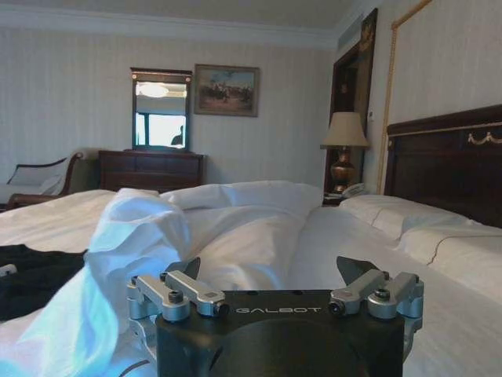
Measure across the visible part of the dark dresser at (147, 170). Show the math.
True size ≈ 114.5 cm
Opposite edges: (101, 169), (203, 173)
Apparent size = √((203 − 101)² + (173 − 169)²) = 102 px
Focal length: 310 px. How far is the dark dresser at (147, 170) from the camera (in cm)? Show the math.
Distance from the camera = focal length × true size ÷ apparent size = 310 × 114.5 ÷ 102 = 348.0 cm
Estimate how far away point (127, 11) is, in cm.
354.4
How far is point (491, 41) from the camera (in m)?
1.474
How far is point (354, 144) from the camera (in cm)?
258.1
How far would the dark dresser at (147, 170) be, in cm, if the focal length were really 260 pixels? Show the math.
Distance from the camera = focal length × true size ÷ apparent size = 260 × 114.5 ÷ 102 = 291.9 cm
